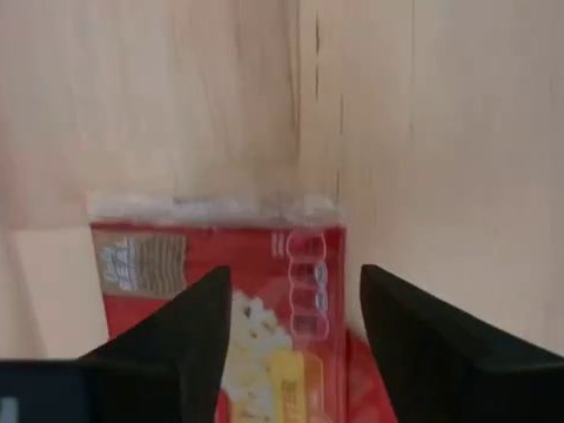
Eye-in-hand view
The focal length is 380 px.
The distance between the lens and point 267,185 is 0.159 m.
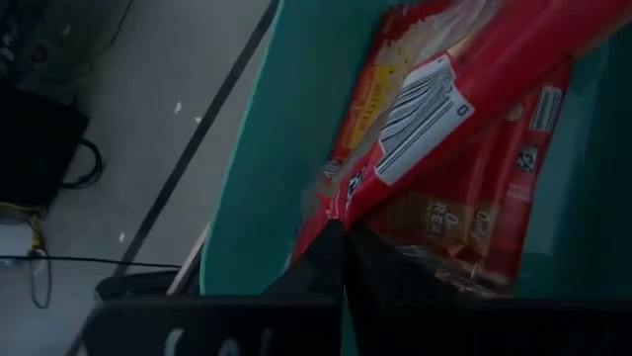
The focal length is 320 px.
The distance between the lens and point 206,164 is 1.341 m.
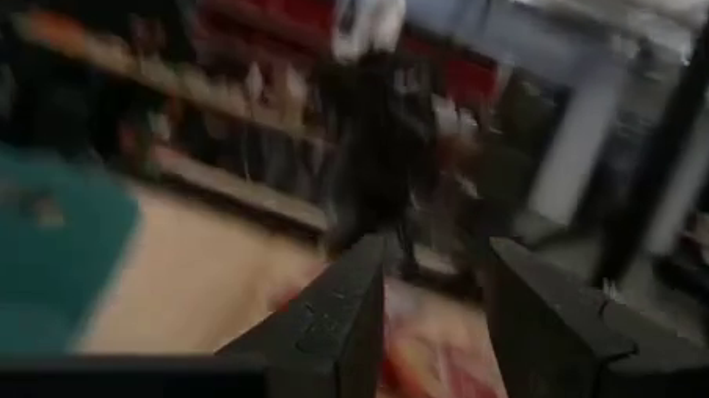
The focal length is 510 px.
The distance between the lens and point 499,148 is 4.069 m.
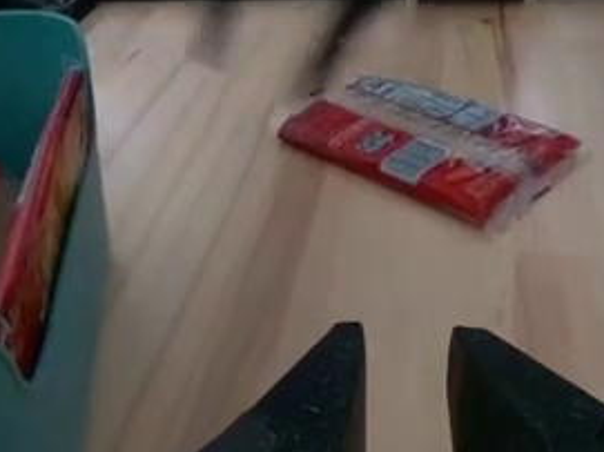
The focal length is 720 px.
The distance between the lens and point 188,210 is 0.426 m.
